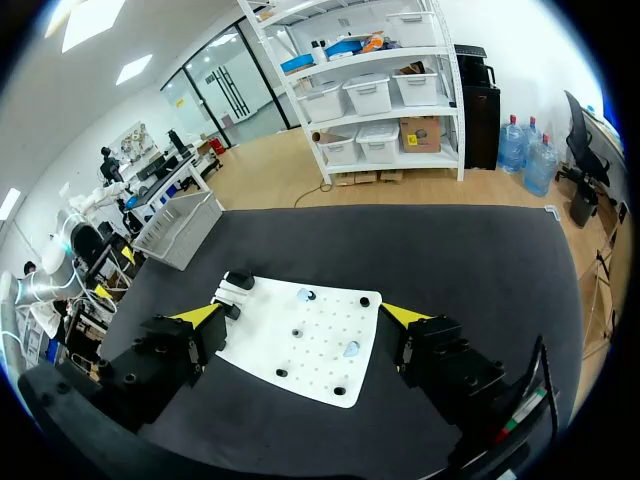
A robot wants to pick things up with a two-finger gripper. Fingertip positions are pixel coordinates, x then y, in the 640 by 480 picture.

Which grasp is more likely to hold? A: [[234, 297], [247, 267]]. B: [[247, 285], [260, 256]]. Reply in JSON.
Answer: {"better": "A", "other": "finger_hits_object"}

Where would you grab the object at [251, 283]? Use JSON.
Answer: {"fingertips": [[238, 298], [251, 269]]}

